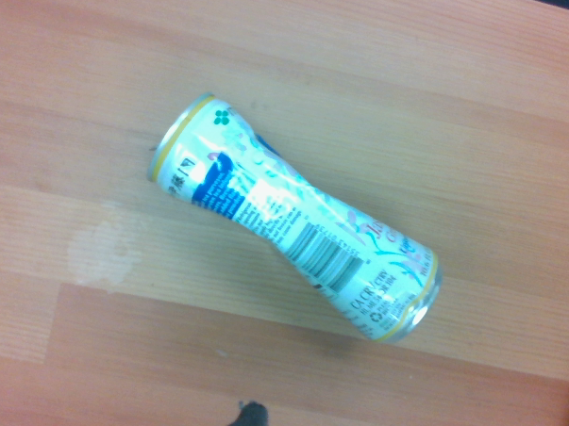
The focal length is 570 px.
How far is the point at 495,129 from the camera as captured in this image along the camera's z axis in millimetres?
333

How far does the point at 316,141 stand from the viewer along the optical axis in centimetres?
32.0

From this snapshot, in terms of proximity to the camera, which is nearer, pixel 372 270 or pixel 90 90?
pixel 372 270

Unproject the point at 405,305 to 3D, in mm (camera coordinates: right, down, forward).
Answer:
(56, 43, 265)

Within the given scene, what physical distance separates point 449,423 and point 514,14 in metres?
0.239

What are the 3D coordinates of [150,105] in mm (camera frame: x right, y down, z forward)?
(-72, -59, 311)

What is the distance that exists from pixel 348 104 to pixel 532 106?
0.110 metres

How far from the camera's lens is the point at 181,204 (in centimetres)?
31.1

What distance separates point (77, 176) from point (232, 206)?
3.84 inches

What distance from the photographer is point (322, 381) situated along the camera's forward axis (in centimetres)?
31.5

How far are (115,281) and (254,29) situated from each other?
15.7 cm

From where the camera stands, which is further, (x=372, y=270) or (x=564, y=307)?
(x=564, y=307)

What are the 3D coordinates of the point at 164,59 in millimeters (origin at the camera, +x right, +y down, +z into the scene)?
(-65, -84, 313)

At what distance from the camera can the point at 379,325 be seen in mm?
270

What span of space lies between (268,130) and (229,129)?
58 millimetres

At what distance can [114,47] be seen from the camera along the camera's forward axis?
310mm

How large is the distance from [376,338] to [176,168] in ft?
0.410

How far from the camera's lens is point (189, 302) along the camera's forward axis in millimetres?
309

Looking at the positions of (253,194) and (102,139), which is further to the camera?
(102,139)

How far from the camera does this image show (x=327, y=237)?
261 millimetres

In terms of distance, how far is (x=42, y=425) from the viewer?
0.298 metres
